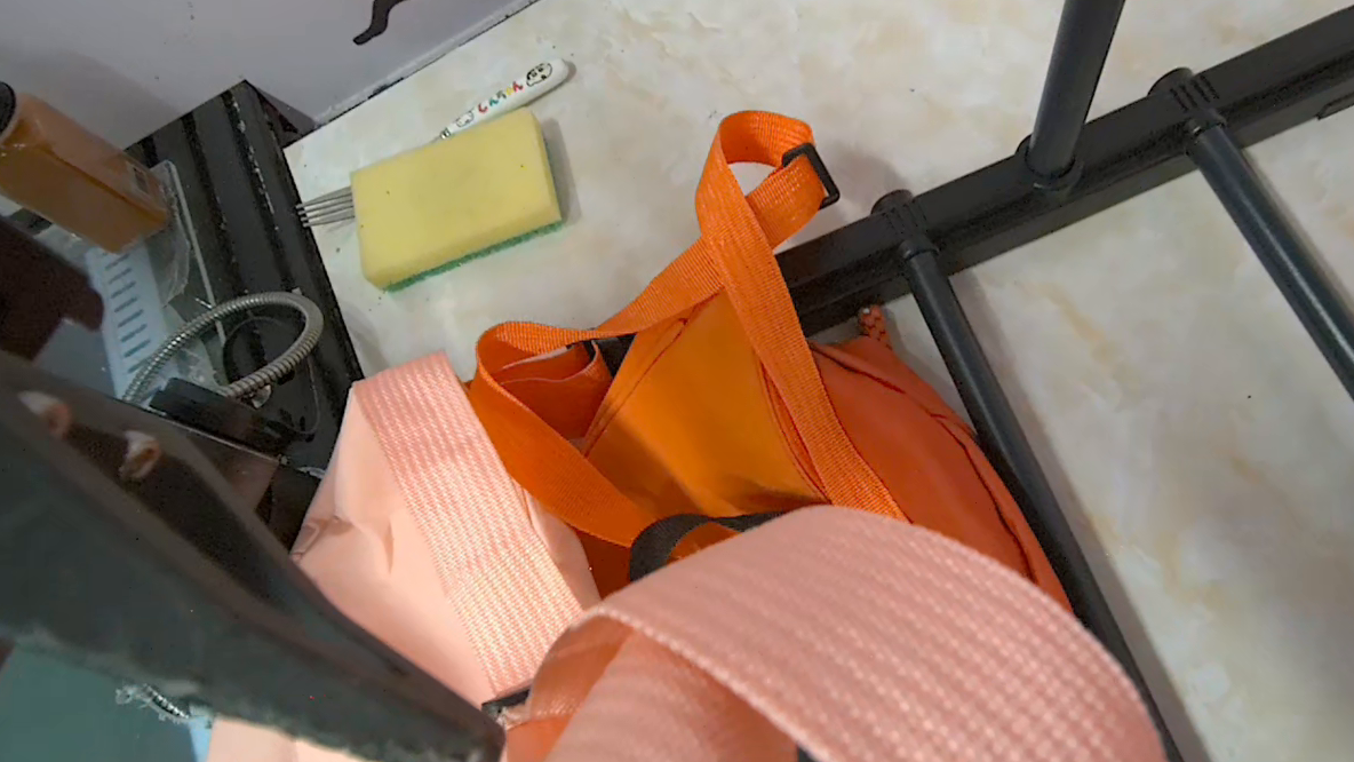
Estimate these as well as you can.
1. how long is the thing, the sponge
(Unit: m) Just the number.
0.121
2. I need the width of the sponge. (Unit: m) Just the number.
0.076
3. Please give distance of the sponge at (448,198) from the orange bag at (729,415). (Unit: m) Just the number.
0.232
